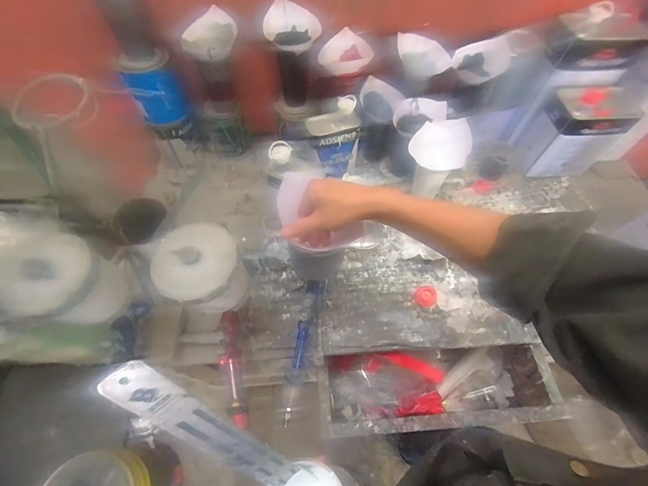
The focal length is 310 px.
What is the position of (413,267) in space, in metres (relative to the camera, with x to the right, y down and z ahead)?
(0.197, 0.053, 0.687)

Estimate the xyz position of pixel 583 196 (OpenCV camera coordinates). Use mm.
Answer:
(663, -120, 800)

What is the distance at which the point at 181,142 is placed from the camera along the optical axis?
777 millimetres

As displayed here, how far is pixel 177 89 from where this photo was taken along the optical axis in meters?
0.69

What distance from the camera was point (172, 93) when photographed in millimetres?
688

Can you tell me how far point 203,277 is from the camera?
36.8 cm

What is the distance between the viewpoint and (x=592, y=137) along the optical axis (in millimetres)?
709

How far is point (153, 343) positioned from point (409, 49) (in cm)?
80.5

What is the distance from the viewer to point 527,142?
2.594 feet

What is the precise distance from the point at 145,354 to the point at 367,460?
3.360 ft

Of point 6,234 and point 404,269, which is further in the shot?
point 6,234

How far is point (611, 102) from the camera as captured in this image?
0.68 m

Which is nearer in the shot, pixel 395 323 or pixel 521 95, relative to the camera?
pixel 395 323

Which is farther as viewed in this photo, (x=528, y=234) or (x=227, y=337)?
(x=227, y=337)

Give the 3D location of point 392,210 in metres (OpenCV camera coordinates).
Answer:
(0.075, -0.036, 0.342)

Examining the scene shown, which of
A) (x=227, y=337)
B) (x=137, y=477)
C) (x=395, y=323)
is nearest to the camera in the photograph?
(x=227, y=337)

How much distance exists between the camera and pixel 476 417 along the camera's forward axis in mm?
607

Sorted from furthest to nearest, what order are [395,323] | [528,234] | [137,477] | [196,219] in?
1. [137,477]
2. [196,219]
3. [395,323]
4. [528,234]

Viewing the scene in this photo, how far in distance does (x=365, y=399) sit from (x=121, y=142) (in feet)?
3.28

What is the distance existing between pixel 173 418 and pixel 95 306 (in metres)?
0.25

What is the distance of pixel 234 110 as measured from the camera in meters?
0.77

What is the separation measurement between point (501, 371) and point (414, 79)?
0.73 m

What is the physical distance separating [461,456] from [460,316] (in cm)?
27.2
